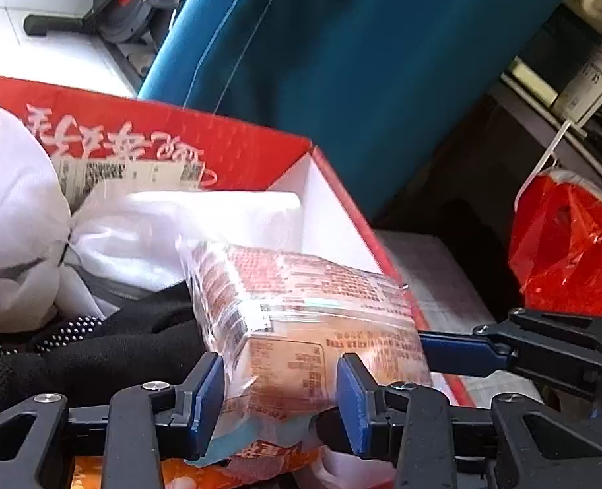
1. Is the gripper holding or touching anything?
Its fingers are at a clear-wrapped package with printed text, though it's hard to tell whether they have a firm grip.
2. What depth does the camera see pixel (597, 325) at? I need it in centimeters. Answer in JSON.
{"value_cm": 19.9}
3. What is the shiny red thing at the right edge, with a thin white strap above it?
A red plastic bag
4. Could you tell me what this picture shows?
A black and blue robotic gripper reaches toward a clear-wrapped package in a red cardboard box that also holds dark fabric and white plastic bags, with blue-teal fabric hanging behind it.
